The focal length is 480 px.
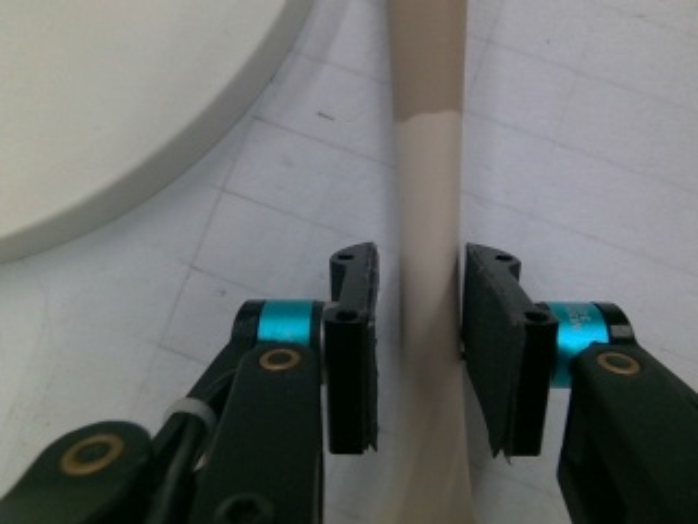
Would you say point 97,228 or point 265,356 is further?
point 97,228

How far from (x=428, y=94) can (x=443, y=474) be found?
0.075m

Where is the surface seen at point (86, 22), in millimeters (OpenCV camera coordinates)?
(-60, -54, 111)

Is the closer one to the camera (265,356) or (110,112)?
(265,356)

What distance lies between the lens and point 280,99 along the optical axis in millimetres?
118

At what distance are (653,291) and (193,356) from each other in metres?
0.110

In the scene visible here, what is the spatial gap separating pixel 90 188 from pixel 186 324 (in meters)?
0.036

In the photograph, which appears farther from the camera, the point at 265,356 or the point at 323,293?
the point at 323,293

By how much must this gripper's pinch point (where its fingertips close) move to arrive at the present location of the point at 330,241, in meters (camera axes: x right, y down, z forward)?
(-0.020, -0.012, 0.001)

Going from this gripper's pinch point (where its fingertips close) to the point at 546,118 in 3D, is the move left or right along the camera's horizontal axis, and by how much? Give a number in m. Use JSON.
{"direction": "right", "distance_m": 0.033}

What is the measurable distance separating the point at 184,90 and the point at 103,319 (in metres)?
0.056

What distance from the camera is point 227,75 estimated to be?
107 mm

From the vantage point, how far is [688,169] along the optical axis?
11.1cm

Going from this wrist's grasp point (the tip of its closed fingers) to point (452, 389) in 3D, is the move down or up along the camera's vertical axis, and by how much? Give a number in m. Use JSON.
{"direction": "down", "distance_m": 0.017}

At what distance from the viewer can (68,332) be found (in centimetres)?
11.4

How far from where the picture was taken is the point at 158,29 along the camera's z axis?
109 millimetres

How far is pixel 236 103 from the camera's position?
0.373 feet

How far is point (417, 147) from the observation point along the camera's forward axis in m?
0.098

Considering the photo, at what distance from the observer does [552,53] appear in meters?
0.116

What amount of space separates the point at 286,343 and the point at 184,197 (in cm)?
6.3

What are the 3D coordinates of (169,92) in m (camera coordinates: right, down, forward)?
(-0.040, -0.038, 0.107)

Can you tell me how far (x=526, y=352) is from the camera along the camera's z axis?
6.8 cm

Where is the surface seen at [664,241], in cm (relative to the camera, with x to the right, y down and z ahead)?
(7.6, -0.5, 10.9)

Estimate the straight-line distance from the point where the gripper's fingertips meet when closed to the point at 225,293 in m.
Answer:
0.045

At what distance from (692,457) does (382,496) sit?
6.5 centimetres
